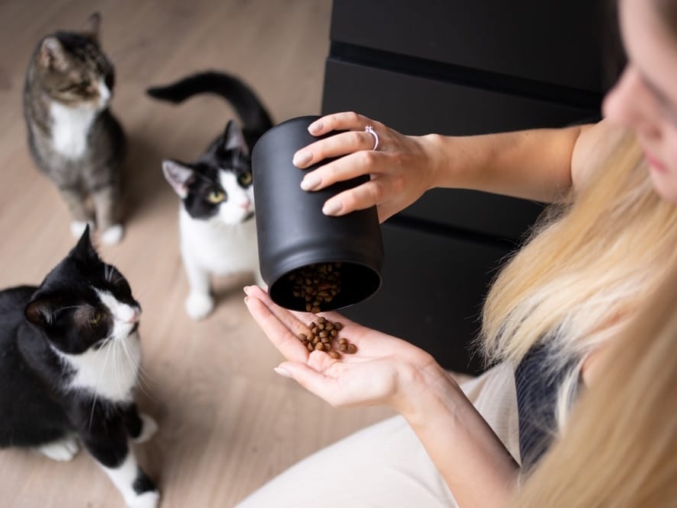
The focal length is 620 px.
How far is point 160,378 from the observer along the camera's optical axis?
1.33 metres

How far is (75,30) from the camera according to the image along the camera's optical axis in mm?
1922

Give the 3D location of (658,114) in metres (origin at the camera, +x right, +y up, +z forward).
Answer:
(0.23, 0.10, 0.46)

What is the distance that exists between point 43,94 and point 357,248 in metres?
1.03

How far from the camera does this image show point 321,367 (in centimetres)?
76

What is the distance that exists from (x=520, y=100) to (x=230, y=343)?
0.81 metres

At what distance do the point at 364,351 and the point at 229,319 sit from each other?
2.38 feet

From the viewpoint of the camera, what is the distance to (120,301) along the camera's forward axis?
0.94 meters

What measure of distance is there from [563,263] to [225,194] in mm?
710

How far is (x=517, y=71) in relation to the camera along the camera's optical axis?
957 millimetres

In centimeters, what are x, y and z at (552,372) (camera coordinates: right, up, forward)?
(23, -13, 68)

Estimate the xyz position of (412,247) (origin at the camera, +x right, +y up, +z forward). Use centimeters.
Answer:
(14, 1, 118)

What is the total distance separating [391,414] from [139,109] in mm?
1139

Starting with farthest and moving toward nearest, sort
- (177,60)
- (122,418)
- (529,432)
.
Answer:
(177,60) → (122,418) → (529,432)

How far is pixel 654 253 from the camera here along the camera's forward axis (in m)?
0.64

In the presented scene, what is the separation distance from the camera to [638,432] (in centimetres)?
54

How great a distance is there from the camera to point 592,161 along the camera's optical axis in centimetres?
83

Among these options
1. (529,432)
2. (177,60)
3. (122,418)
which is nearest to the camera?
(529,432)

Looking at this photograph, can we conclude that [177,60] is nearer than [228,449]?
No

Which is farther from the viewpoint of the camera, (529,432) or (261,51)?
(261,51)

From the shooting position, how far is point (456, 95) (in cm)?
99

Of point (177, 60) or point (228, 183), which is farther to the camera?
point (177, 60)

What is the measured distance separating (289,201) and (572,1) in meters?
0.53
